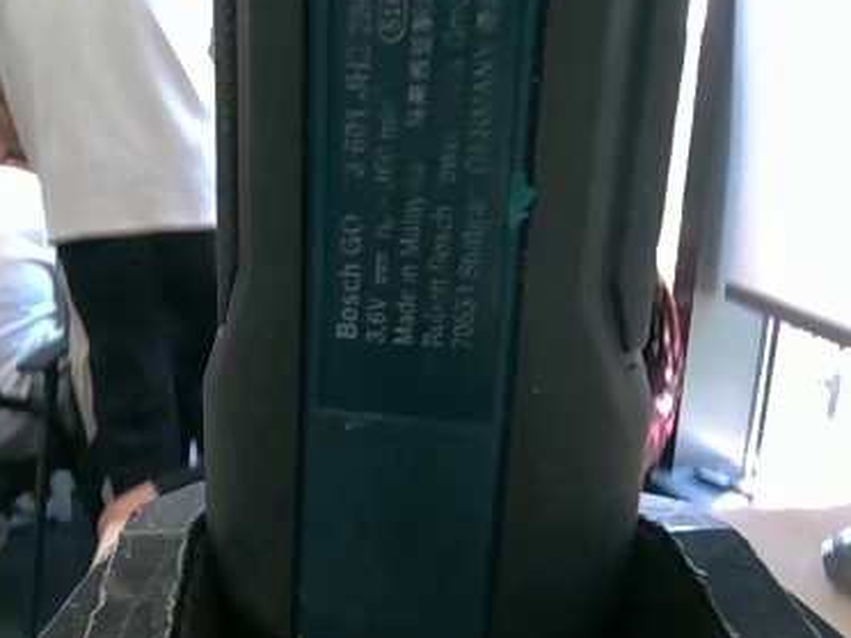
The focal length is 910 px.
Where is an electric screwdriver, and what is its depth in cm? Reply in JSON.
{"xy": [454, 35], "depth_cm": 5.9}
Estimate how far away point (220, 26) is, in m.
0.07
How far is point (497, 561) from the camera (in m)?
0.07
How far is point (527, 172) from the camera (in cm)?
6.0
